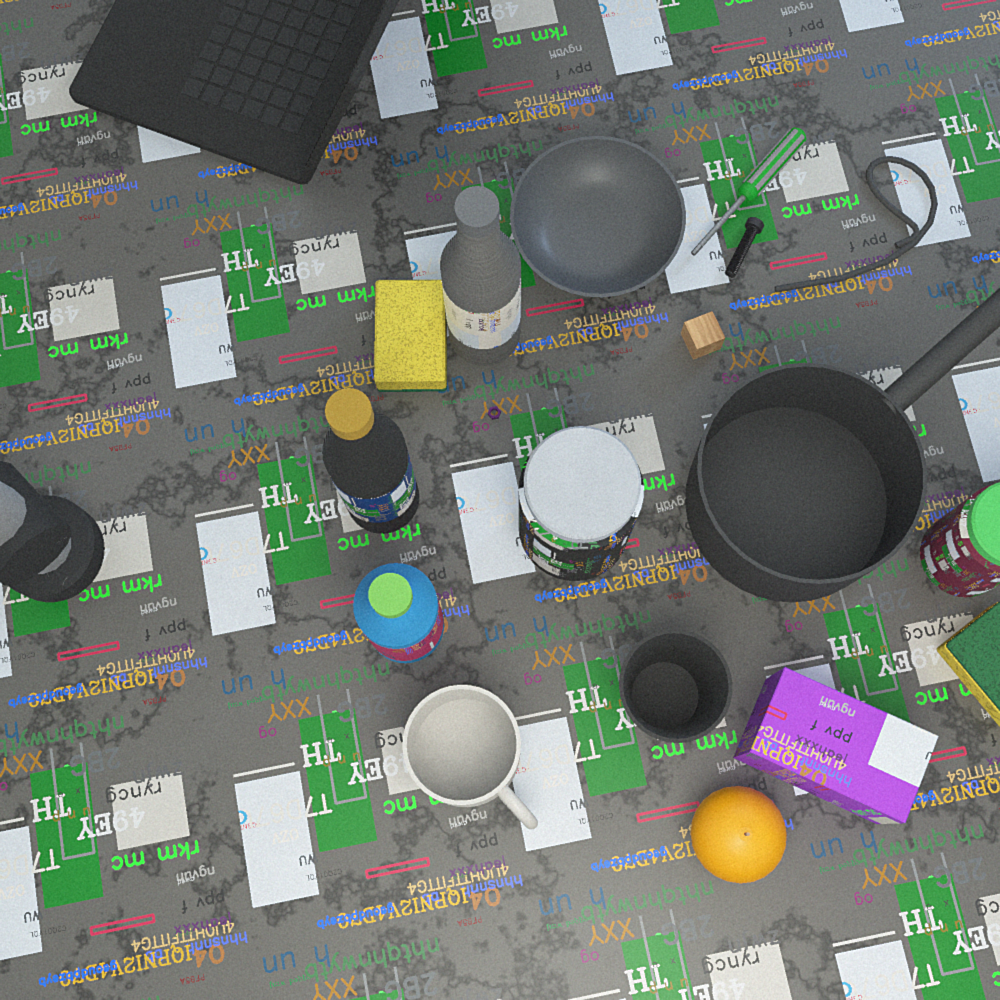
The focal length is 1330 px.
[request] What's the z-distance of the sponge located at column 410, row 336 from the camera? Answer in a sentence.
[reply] The sponge located at column 410, row 336 is at a depth of 42.8 inches.
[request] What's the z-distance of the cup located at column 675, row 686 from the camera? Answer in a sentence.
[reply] The cup located at column 675, row 686 is at a depth of 41.0 inches.
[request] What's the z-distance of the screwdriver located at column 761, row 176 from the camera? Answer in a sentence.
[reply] The screwdriver located at column 761, row 176 is at a depth of 44.6 inches.
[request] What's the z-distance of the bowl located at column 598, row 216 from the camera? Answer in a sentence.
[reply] The bowl located at column 598, row 216 is at a depth of 44.9 inches.
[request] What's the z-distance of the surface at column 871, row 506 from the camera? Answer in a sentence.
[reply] The surface at column 871, row 506 is at a depth of 42.3 inches.
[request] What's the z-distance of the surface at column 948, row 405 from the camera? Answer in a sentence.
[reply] The surface at column 948, row 405 is at a depth of 43.3 inches.
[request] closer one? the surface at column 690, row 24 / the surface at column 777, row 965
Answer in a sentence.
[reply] In the depth comparison of the surface at column 690, row 24 and the surface at column 777, row 965, the closer one is the surface at column 777, row 965.
